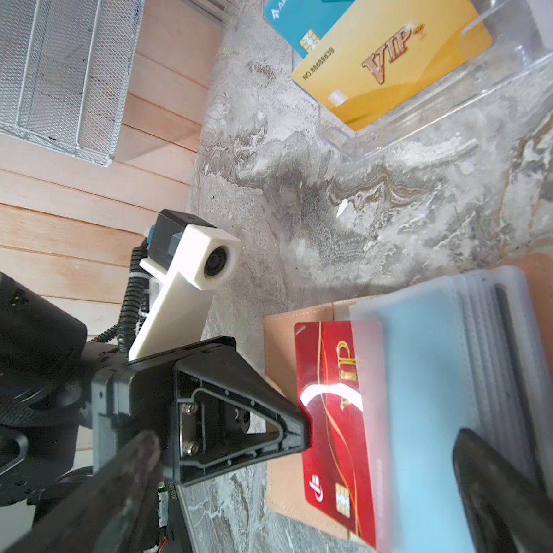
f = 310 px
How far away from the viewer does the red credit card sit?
The range from the camera to the red credit card is 5.7 inches.
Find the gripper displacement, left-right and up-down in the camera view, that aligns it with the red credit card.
The lateral and vertical move bringing the gripper in line with the red credit card is 0.6 inches right and 2.0 inches down.
